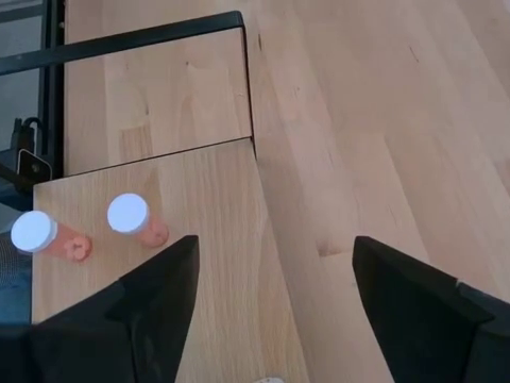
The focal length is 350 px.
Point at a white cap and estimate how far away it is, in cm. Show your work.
Position in the image: (35, 228)
Endpoints: (17, 248), (48, 216)
Apparent size = √((48 - 17)² + (248 - 216)²) = 45 px
Real size ≈ 2.7 cm
Depth = focal length × real size / apparent size = 350 × 2.7 / 45 = 21.0 cm
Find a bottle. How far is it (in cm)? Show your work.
Position in the image: (133, 221)
Endpoints: (132, 234), (147, 205)
Apparent size = √((147 - 132)² + (234 - 205)²) = 33 px
Real size ≈ 2.1 cm
Depth = focal length × real size / apparent size = 350 × 2.1 / 33 = 22.3 cm
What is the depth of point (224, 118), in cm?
36.8
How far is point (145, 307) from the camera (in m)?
0.061
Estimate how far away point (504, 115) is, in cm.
34.9
